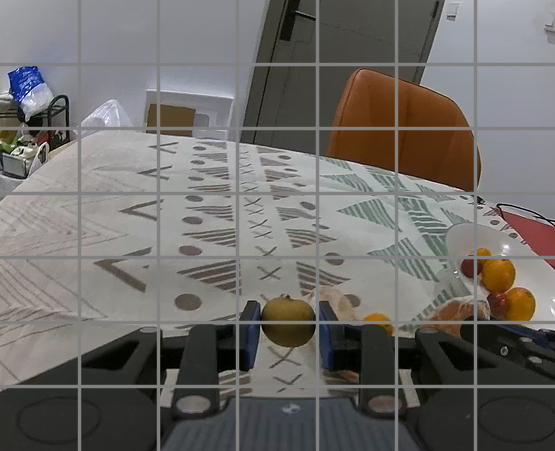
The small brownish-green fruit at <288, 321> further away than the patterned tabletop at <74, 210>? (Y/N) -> N.
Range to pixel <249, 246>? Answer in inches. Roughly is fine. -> Relative to the camera, pixel <249, 246> sits at a depth of 11 in.
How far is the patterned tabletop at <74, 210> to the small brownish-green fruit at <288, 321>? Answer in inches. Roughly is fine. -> The patterned tabletop at <74, 210> and the small brownish-green fruit at <288, 321> sit about 10 in from each other.
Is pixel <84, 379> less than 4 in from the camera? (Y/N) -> Y.
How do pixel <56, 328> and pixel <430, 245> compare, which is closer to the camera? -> For pixel <56, 328> versus pixel <430, 245>, closer to the camera is pixel <56, 328>.
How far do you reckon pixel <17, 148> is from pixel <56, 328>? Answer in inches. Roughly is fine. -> Straight-line distance, pixel <17, 148> to pixel <56, 328>: 62 in.
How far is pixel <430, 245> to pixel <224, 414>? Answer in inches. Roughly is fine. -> Pixel <430, 245> and pixel <224, 414> are 14 in apart.
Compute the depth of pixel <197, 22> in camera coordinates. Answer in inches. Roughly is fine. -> The depth of pixel <197, 22> is 52 in.
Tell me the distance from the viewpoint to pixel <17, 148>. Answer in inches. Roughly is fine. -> The range from the camera to pixel <17, 148> is 47 in.
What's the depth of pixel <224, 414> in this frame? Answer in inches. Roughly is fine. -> The distance between the lens and pixel <224, 414> is 2 in.
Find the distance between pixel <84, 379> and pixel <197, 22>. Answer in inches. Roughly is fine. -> The actual distance between pixel <84, 379> and pixel <197, 22> is close to 66 in.
